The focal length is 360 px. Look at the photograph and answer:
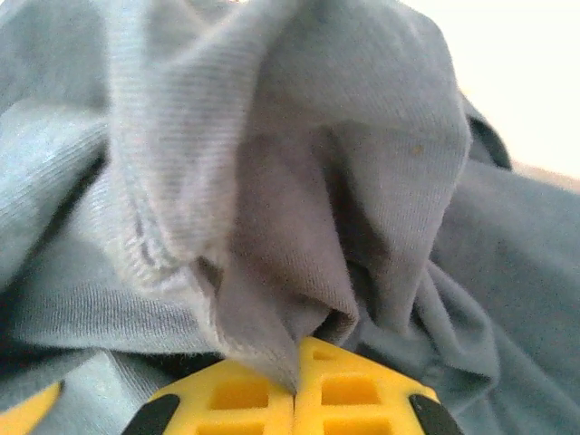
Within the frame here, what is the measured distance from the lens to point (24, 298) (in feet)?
0.242

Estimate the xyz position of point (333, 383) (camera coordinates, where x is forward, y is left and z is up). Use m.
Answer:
(0.071, -0.009, -0.032)

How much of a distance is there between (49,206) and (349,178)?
0.062 m

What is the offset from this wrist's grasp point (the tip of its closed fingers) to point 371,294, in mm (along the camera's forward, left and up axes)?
(14, -24, 13)

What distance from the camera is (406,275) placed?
0.095 m

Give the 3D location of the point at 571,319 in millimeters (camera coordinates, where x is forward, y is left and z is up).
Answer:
(133, -106, -37)

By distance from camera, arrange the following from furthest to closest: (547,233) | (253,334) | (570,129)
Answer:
(570,129) → (547,233) → (253,334)

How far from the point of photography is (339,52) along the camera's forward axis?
2.55 inches

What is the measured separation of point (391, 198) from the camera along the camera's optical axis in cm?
8.3

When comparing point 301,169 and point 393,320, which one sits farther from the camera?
point 393,320

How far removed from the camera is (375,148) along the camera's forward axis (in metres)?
0.077

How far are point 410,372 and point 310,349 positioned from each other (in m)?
0.054

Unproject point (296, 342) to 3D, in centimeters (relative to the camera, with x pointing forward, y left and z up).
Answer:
(8.3, -0.2, -2.8)

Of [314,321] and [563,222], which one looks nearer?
[314,321]

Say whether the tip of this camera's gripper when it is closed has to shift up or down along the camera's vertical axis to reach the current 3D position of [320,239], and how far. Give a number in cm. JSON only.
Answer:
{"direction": "up", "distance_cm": 3.1}

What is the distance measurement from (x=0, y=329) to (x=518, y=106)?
0.238 m

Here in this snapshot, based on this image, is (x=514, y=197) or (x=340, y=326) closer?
(x=340, y=326)

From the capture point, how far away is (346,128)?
0.076 m

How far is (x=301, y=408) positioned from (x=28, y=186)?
63mm

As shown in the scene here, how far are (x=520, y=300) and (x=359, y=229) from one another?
0.294 feet

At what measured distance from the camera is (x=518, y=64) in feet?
0.653

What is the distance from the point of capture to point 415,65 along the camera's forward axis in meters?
0.069

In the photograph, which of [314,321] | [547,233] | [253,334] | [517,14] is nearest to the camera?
[253,334]

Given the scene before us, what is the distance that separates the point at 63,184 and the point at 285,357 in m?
0.053

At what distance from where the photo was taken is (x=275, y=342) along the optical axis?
68mm

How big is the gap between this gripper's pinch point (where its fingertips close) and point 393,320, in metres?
0.034

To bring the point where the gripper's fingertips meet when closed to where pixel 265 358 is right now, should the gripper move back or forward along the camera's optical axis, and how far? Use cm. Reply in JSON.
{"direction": "back", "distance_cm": 2.9}
